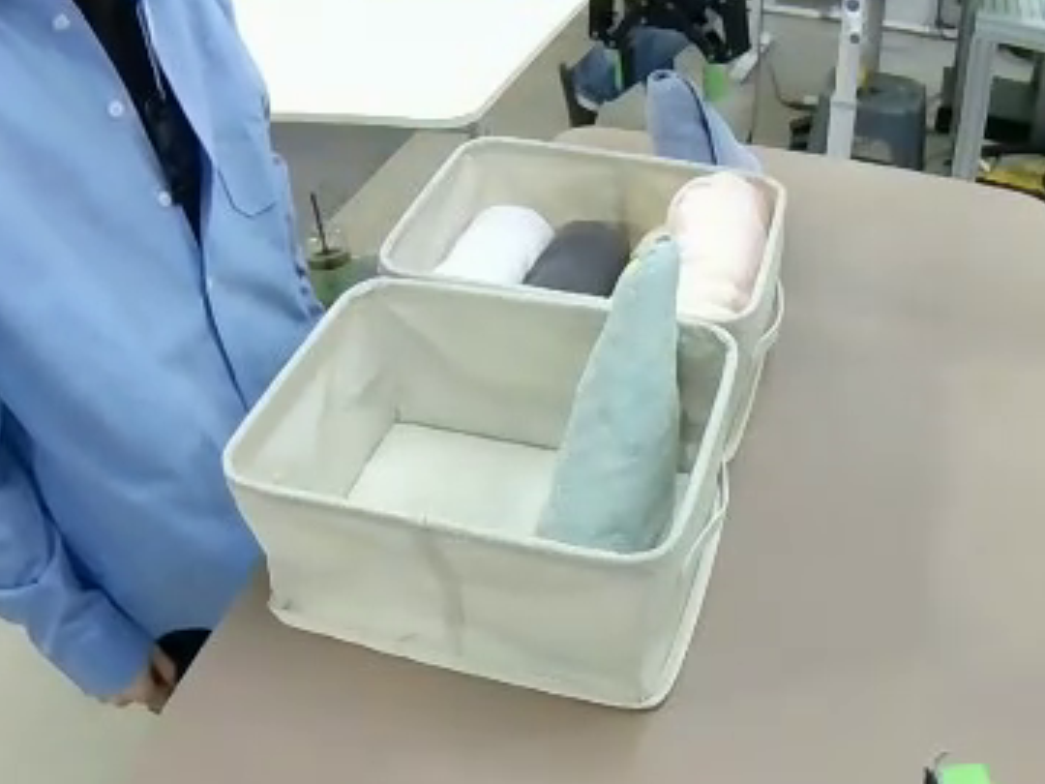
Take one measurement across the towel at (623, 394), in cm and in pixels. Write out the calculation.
Actual size: about 6.3 cm
Opposite edges: (581, 383), (676, 409)
Apparent size = sqrt((676 - 581)^2 + (409 - 383)^2) = 98 px
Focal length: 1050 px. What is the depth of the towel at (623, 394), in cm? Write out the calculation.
Depth = focal length * actual size / apparent size = 1050 * 6.3 / 98 = 67.5 cm
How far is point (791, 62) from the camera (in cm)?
360.0
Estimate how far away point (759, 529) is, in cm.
74.2
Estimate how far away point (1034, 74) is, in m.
2.623
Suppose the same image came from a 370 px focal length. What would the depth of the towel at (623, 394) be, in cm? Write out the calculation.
Depth = focal length * actual size / apparent size = 370 * 6.3 / 98 = 23.8 cm
